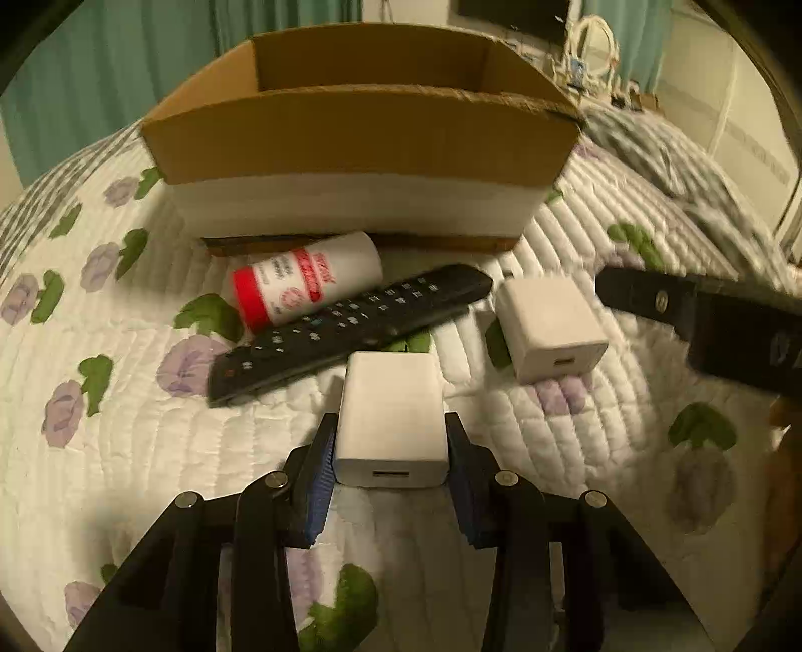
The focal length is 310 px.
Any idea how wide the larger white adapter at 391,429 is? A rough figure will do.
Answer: ~37 millimetres
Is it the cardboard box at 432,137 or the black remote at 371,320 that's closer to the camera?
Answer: the cardboard box
